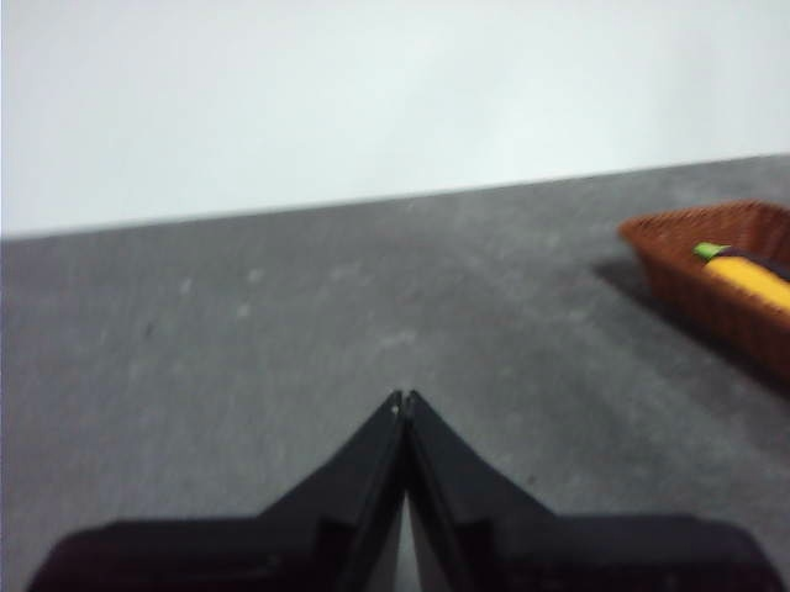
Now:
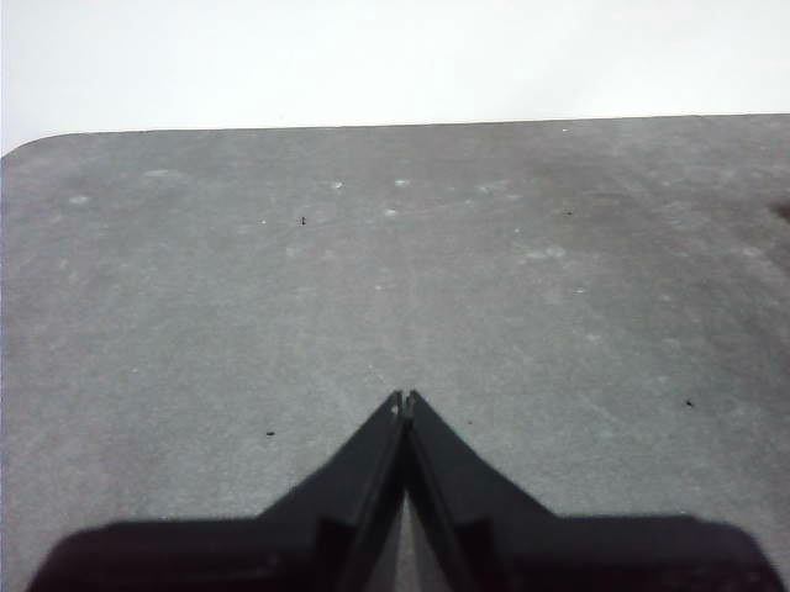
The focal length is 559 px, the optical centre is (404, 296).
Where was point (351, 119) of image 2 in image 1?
[199, 209]
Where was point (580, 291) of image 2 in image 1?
[431, 375]
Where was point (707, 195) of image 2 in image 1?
[537, 262]
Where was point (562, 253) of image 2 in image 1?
[413, 336]
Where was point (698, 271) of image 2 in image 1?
[532, 341]
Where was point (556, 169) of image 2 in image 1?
[404, 248]
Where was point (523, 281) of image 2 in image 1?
[379, 372]
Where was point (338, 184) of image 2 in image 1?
[188, 283]
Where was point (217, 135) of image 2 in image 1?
[50, 238]
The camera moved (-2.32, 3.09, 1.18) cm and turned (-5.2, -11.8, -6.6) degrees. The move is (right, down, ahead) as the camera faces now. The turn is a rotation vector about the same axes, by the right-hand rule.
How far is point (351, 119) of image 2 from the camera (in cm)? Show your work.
Match in image 1: (199, 209)
Lens distortion: small
With the camera's turn undone = (199, 209) rotated by (5.2, 11.8, 6.6) degrees = (333, 146)
Parallax in y = 146 - 119 = 27 px
Pixels from centre = 146 - 296 = -150 px
Depth = (focal length × move down - pixels from centre × move ahead) / parallax = (559 × 3.09 - (-150) × 1.18) / 27 = (1727.31 - (-177)) / 27 = 1904.31 / 27 = 70.5 cm
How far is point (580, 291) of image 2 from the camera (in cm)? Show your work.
Match in image 1: (431, 375)
Lens distortion: small
With the camera's turn undone = (431, 375) rotated by (5.2, 11.8, 6.6) degrees = (542, 335)
Parallax in y = 335 - 291 = 44 px
Pixels from centre = 335 - 296 = 39 px
Depth = (focal length × move down - pixels from centre × move ahead) / parallax = (559 × 3.09 - 39 × 1.18) / 44 = (1727.31 - 46.02) / 44 = 1681.29 / 44 = 38.2 cm
